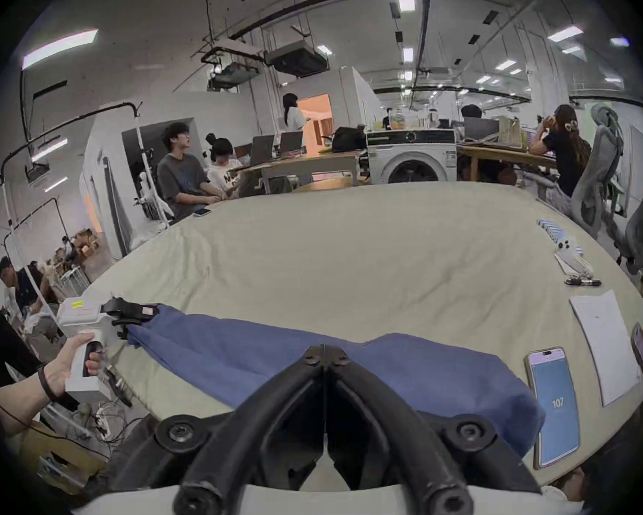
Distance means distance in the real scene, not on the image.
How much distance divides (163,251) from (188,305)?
1.669 ft

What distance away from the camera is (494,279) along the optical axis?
0.939ft

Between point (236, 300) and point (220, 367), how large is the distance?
0.521ft

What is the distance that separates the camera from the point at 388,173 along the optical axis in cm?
126.9

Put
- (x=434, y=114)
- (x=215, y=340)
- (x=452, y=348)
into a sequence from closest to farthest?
(x=452, y=348), (x=215, y=340), (x=434, y=114)

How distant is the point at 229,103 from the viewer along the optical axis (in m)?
4.49

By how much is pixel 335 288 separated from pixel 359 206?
45.1 cm

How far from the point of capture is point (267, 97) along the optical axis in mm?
4844

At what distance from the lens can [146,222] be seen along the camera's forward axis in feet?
10.04

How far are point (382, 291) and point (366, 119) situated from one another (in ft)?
22.48

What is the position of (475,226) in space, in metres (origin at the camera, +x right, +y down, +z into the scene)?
(0.411, -0.081, 0.456)

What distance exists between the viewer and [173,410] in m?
0.18

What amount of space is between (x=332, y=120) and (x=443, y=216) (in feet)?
20.49

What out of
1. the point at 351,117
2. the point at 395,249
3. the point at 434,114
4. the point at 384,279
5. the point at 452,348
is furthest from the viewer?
the point at 351,117

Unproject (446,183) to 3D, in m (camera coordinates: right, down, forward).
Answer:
(0.620, -0.364, 0.872)

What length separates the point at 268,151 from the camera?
4.790 feet

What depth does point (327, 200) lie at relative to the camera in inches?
34.92

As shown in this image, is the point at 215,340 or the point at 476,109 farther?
the point at 476,109

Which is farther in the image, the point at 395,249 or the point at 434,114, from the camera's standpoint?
the point at 434,114

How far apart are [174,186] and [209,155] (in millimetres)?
2479

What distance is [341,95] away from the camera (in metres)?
4.82

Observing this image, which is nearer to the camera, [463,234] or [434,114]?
[463,234]

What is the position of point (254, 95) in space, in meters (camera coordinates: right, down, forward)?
(-2.012, -4.846, 4.791)
